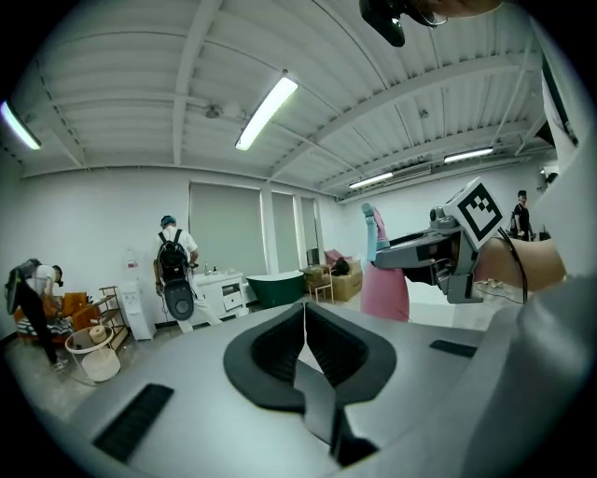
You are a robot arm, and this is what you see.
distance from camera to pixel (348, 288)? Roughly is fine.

248 centimeters

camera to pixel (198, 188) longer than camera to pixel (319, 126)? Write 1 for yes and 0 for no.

1

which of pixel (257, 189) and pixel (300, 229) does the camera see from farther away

Pixel (300, 229)

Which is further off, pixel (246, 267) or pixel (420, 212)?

Pixel (420, 212)

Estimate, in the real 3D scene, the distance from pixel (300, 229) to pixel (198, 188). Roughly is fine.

259 centimeters

